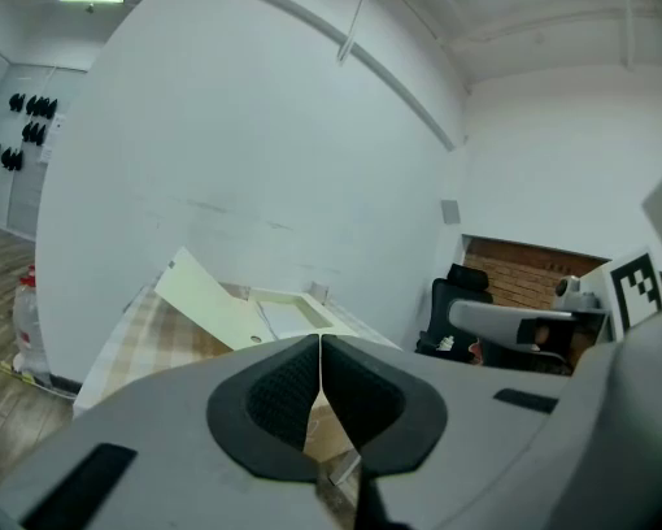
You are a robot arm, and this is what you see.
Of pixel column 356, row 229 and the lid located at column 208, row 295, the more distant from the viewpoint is pixel column 356, row 229.
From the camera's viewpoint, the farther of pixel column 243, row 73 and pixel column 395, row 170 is pixel column 395, row 170.
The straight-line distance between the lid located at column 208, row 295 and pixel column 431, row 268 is 165.4 cm.
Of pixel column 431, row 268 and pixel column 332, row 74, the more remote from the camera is pixel column 431, row 268.
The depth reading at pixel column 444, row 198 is 147.8 cm.
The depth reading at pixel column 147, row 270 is 55.6 cm.
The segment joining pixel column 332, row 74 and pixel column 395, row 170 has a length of 65.4 cm.
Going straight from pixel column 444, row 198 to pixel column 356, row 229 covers 100.4 cm.
